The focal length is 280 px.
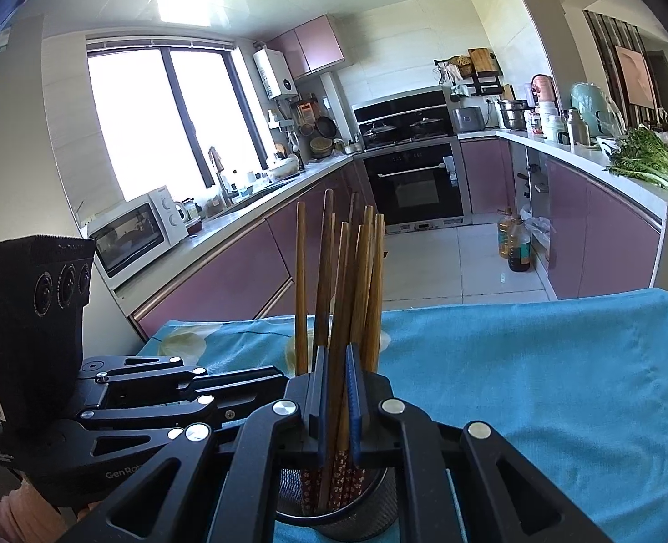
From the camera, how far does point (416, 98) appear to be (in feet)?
6.882

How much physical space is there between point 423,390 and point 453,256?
1775mm

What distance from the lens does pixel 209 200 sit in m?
1.454

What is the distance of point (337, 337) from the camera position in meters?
0.139

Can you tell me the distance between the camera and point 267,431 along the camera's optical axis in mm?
64

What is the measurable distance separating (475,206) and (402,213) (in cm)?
63.3

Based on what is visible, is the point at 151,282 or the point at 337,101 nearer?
the point at 151,282

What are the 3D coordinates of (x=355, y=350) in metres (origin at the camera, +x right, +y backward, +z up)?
(0.009, -0.111, -0.032)

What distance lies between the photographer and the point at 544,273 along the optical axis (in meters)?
1.237

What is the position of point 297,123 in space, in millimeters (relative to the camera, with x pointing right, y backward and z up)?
(-344, -2410, 1426)

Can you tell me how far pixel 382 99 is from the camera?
7.266ft

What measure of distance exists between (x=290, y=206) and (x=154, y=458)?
1367 millimetres

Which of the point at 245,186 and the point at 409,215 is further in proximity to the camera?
the point at 409,215

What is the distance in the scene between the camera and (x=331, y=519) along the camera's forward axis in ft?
0.297

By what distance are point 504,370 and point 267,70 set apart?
2660 mm

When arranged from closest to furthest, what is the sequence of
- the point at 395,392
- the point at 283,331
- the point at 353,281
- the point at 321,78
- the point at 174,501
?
1. the point at 174,501
2. the point at 353,281
3. the point at 395,392
4. the point at 283,331
5. the point at 321,78

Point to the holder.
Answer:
(336, 503)

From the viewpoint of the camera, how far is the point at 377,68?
2.155 m
